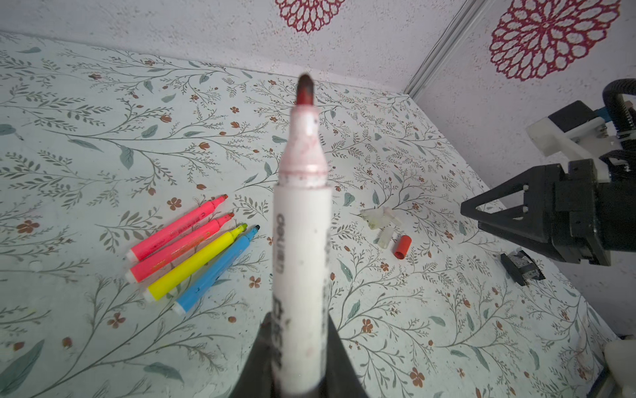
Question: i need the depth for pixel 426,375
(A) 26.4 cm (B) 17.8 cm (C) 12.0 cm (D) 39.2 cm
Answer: (A) 26.4 cm

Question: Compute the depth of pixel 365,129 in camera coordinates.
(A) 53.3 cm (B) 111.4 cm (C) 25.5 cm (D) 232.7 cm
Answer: (A) 53.3 cm

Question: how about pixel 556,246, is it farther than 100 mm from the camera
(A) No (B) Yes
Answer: (B) Yes

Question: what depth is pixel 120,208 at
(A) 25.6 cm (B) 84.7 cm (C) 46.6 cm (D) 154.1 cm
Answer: (A) 25.6 cm

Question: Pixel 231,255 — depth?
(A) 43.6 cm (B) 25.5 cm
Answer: (B) 25.5 cm

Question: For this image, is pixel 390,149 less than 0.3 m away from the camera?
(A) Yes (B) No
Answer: (B) No

